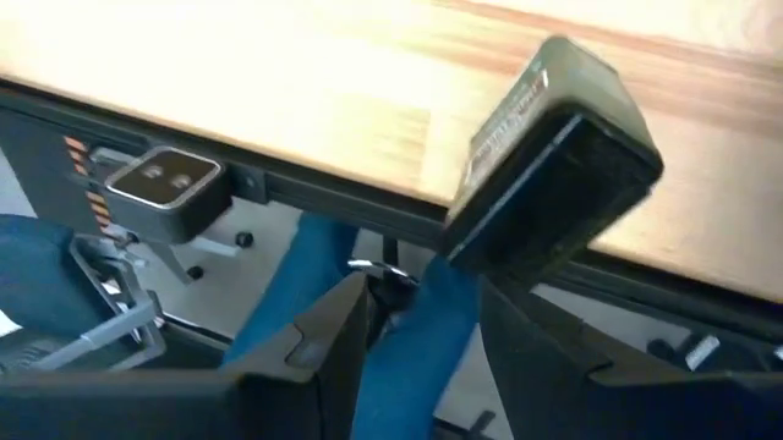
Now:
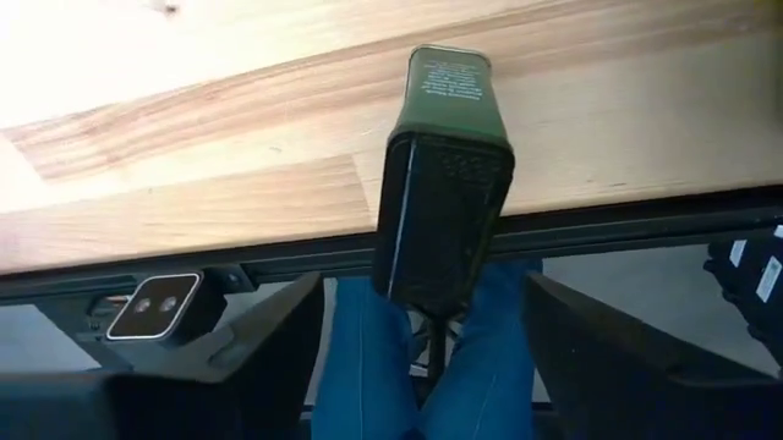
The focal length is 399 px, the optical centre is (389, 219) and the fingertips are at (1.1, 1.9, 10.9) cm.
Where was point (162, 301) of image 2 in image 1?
[173, 175]
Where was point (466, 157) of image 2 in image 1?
[621, 154]
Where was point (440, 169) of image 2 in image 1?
[587, 154]
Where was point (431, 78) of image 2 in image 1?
[584, 68]
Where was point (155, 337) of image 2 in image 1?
[158, 208]
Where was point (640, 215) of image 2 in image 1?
[666, 286]
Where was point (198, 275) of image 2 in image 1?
[219, 166]
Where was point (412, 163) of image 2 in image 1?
[565, 137]
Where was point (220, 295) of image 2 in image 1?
[229, 193]
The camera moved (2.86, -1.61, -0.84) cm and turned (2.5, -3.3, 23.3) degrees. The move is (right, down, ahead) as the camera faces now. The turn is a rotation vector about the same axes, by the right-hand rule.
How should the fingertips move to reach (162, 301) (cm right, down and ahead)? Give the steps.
Match in image 1: (173, 175)
Lens distortion: small
Without the rotation = (173, 175) rotated by (-2.5, 3.3, -23.3) degrees = (205, 275)
Parallax in x = 205 - 162 = 43 px
Pixels from centre = 205 - 389 = -184 px
Depth = (focal length * move right - pixels from centre * move ahead) / parallax = (399 * 2.86 - (-184) * (-0.84)) / 43 = (1141.14 - 154.56) / 43 = 986.58 / 43 = 22.9 cm
Right of the camera ~ -13.2 cm
Down from the camera ~ 4.7 cm
From the fingertips = (right, down, depth) - fingertips = (-13.2, 4.7, 22.9) - (1.1, 1.9, 10.9) = (-14.3, 2.8, 12.0) cm
If I closed now, would that point be between the fingertips? no
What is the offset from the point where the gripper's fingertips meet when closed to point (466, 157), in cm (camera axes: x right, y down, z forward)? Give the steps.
Match in image 1: (621, 154)
Lens distortion: small
Without the rotation = (621, 154) rotated by (-2.5, 3.3, -23.3) degrees = (607, 77)
Parallax in x = 607 - 466 = 141 px
Pixels from centre = 607 - 389 = 218 px
Depth = (focal length * move right - pixels from centre * move ahead) / parallax = (399 * 2.86 - 218 * (-0.84)) / 141 = (1141.14 - (-183.12)) / 141 = 1324.26 / 141 = 9.4 cm
Right of the camera = (x - centre x) * depth / focal length = (466 - 389) * 9.4 / 399 = 1.8 cm
Down from the camera = (y - centre y) * depth / focal length = (157 - 219) * 9.4 / 399 = -1.5 cm
From the fingertips = (right, down, depth) - fingertips = (1.8, -1.5, 9.4) - (1.1, 1.9, 10.9) = (0.7, -3.4, -1.5) cm
If I closed now, would that point be between the fingertips? no
